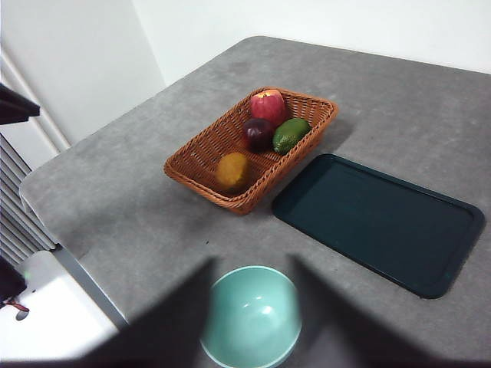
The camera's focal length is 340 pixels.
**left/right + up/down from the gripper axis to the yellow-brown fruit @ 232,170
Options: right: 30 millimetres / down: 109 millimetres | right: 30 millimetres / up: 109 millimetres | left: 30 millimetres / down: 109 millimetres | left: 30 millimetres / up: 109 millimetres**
left: 30 millimetres / down: 109 millimetres

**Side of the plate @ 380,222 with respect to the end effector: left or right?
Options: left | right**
right

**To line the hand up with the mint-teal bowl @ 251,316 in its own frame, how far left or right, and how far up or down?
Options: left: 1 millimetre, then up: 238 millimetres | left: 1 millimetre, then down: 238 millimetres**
left: 1 millimetre, then down: 238 millimetres

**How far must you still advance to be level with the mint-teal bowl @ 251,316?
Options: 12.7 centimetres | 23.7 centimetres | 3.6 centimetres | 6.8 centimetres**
23.7 centimetres

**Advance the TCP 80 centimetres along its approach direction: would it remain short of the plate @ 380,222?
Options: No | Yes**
No

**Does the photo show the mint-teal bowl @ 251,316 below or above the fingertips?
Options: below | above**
below

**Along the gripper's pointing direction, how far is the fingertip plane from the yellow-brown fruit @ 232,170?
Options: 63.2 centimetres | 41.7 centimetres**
41.7 centimetres

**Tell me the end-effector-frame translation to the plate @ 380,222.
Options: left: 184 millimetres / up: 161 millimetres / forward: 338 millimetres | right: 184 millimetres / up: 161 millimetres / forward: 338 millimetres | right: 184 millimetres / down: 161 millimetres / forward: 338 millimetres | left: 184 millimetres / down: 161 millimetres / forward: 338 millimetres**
right: 184 millimetres / down: 161 millimetres / forward: 338 millimetres

